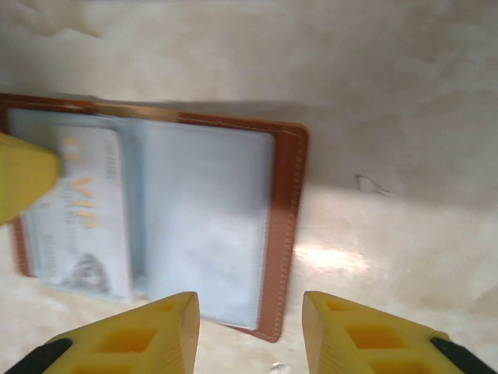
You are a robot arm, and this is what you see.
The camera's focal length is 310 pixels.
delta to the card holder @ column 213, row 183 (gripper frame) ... left 16 mm / up 18 mm / forward 51 mm
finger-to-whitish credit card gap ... 109 mm
